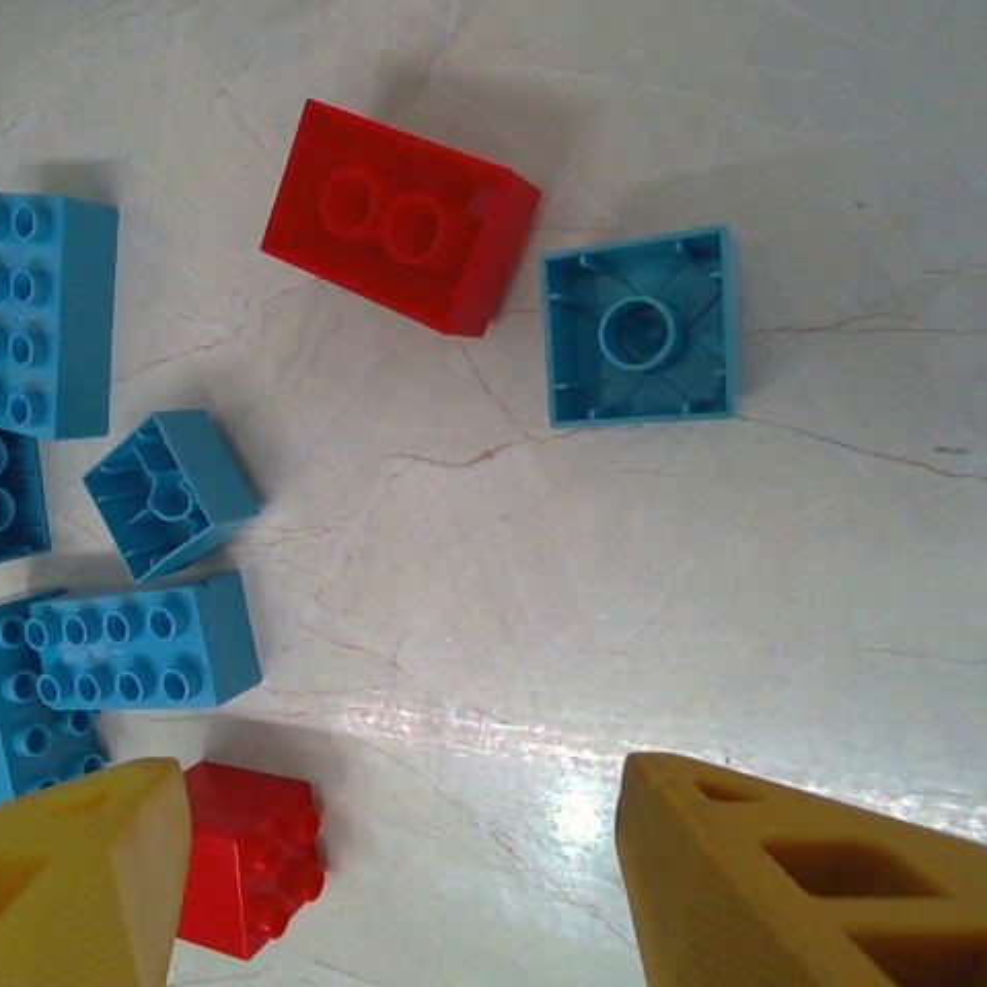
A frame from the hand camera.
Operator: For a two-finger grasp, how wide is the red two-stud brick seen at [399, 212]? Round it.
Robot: Just about 3 centimetres.
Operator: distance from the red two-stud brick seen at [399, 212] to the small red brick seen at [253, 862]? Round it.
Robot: They're about 15 centimetres apart.
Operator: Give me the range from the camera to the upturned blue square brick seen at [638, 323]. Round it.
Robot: Roughly 15 centimetres from the viewpoint.
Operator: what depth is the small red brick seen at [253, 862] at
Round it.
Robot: 19 centimetres from the camera.
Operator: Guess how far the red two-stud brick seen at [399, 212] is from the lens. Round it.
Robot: The red two-stud brick seen at [399, 212] sits about 16 centimetres away.
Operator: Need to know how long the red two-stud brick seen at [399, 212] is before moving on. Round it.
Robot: Roughly 5 centimetres at its longest.
